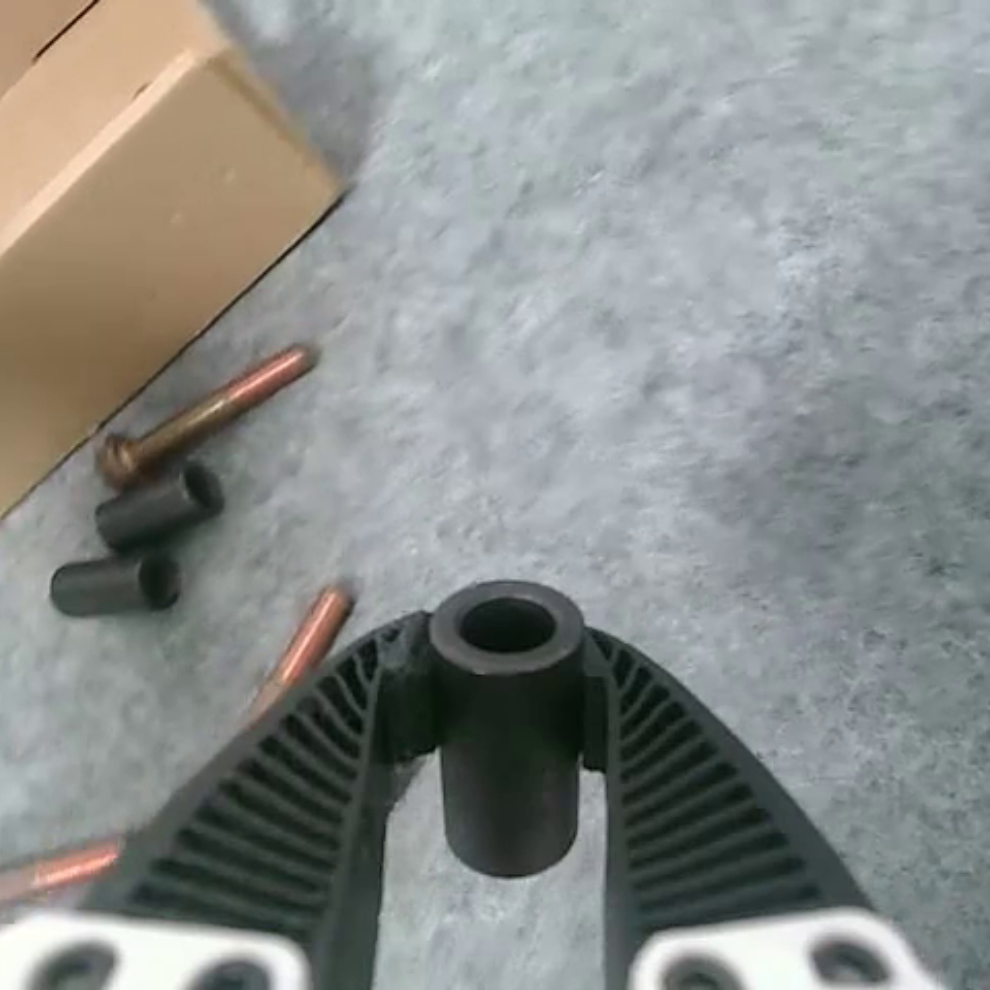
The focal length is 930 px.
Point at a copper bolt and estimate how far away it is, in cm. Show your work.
Location: (126, 458)
Edge pixels: (102, 471), (305, 344)
Apparent size = sqrt((305 - 102)^2 + (471 - 344)^2) = 239 px
True size: about 7.3 cm
Depth = focal length * true size / apparent size = 930 * 7.3 / 239 = 28.4 cm
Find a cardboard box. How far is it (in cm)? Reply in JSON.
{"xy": [137, 180], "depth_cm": 25.8}
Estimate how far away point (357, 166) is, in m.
0.308
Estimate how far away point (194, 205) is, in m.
0.273
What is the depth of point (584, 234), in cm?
26.7
